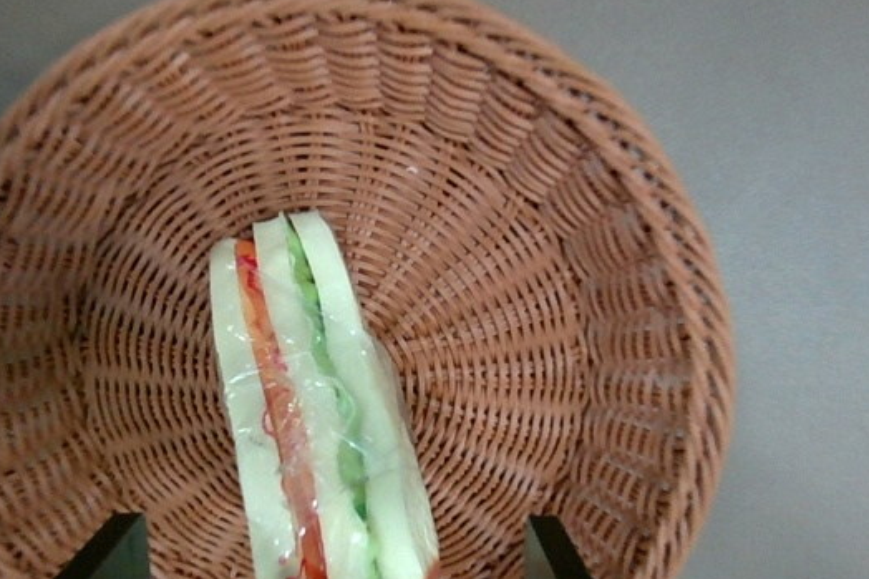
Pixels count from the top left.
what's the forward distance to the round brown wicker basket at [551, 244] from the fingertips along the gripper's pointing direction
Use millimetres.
approximately 108 mm
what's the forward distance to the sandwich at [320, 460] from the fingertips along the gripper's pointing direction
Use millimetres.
approximately 28 mm
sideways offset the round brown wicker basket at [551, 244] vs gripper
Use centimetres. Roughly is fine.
right: 8 cm
